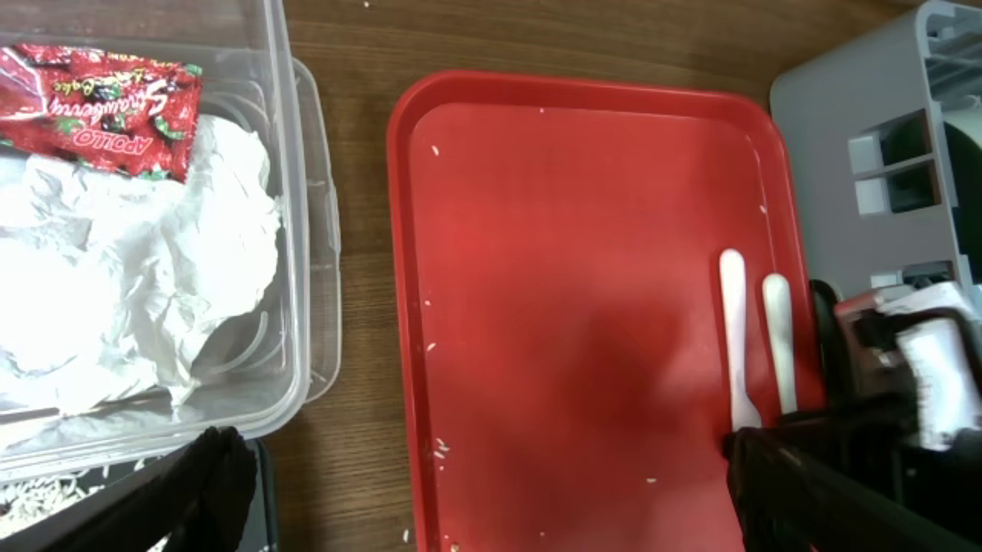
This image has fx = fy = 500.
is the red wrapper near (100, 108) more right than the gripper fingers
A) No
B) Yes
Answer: A
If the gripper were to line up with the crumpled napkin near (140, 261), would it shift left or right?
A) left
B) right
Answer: A
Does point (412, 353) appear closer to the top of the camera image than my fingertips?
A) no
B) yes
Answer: B
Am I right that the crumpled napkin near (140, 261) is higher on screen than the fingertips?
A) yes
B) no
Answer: A
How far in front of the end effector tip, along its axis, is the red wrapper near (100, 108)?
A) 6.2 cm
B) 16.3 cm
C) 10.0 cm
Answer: B
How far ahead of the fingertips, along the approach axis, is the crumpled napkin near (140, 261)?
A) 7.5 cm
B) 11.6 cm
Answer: B
